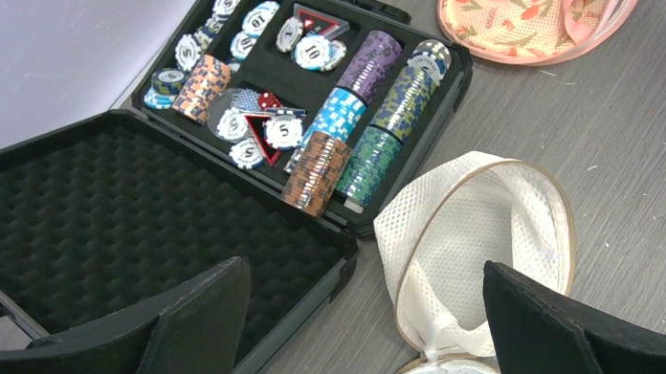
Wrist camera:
(1) If you had to point to where the laundry bag at pixel <522, 24> isn't, would you point right or left of centre?
Solution: left
(2) Which half of the photo, right or left, would you crop off to keep the laundry bag at pixel <522, 24>?
Solution: left
